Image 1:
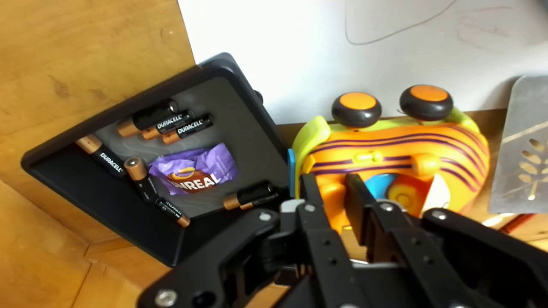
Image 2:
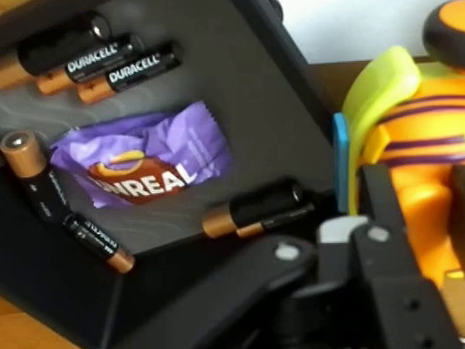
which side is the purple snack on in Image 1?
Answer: left
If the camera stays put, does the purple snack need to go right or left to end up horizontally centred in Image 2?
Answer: right
